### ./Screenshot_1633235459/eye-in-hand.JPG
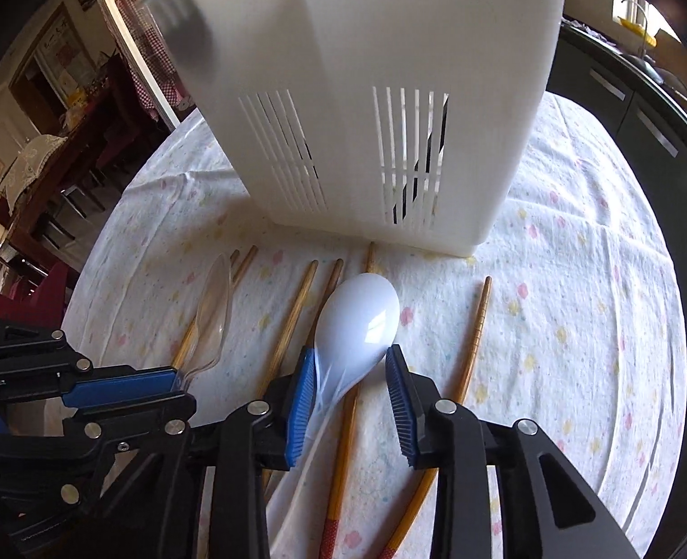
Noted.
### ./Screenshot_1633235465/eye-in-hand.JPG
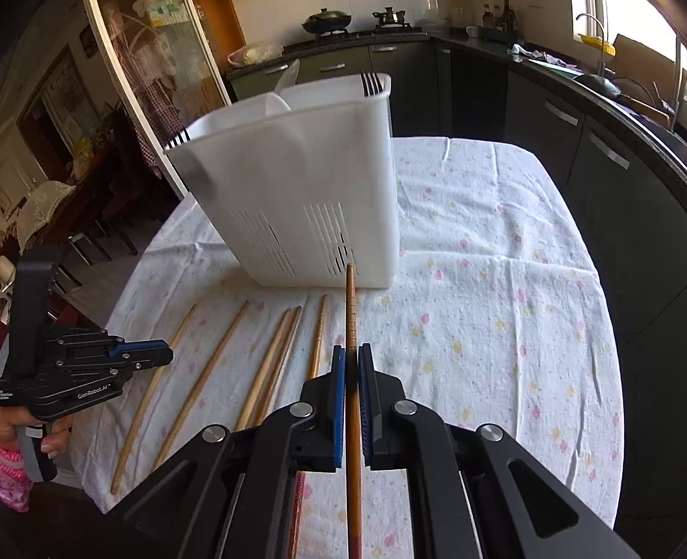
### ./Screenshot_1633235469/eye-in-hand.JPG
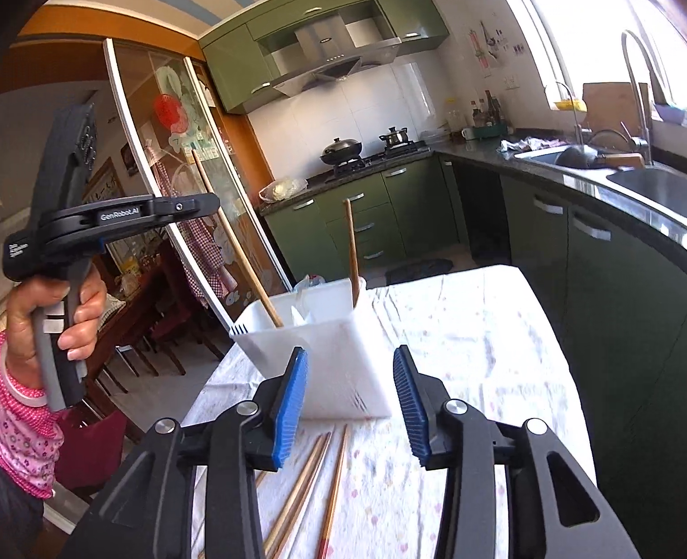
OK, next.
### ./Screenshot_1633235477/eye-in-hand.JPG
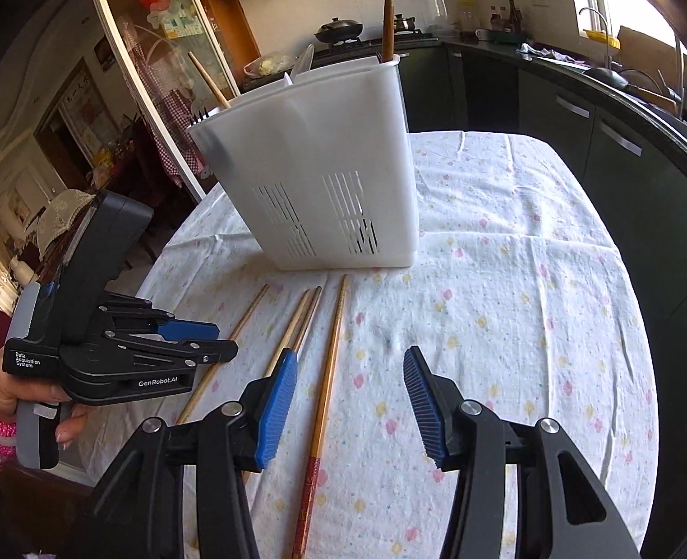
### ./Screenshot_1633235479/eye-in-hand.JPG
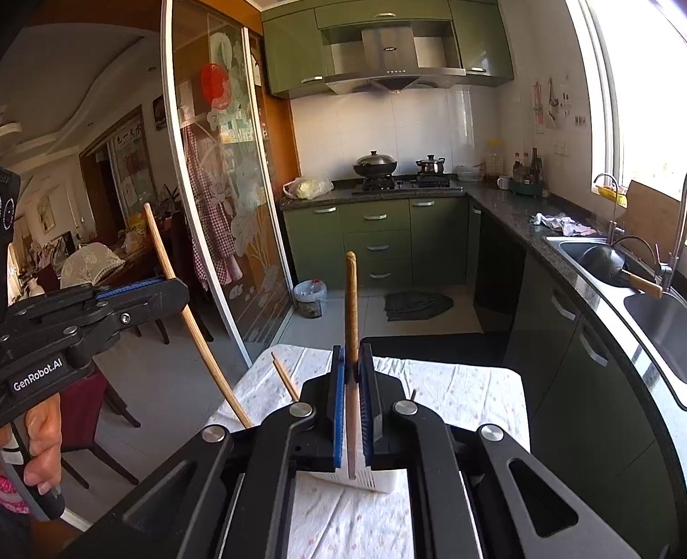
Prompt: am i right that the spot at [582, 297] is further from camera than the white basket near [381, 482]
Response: Yes.

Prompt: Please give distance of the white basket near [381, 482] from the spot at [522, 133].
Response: 214.1 cm.

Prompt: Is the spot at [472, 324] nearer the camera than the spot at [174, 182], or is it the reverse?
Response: The spot at [472, 324].

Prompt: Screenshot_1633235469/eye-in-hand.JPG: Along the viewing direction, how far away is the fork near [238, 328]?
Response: 26.8 cm.

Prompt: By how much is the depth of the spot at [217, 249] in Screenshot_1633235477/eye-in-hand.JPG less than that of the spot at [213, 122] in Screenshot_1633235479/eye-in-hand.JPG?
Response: 78.3 cm.

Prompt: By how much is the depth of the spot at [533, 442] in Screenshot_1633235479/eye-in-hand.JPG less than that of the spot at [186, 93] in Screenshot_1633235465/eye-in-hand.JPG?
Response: 30.5 cm.

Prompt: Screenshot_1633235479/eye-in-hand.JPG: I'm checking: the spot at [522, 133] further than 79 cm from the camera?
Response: Yes.

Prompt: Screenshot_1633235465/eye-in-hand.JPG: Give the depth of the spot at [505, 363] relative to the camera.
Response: 17.2 cm.

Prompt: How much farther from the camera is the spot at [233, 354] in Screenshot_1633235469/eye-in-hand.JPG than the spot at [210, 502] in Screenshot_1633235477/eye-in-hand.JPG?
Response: 49.6 cm.

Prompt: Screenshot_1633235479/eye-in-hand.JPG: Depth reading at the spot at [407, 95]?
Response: 181.8 cm.

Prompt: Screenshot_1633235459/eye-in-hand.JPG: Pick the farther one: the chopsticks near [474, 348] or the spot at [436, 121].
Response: The chopsticks near [474, 348].

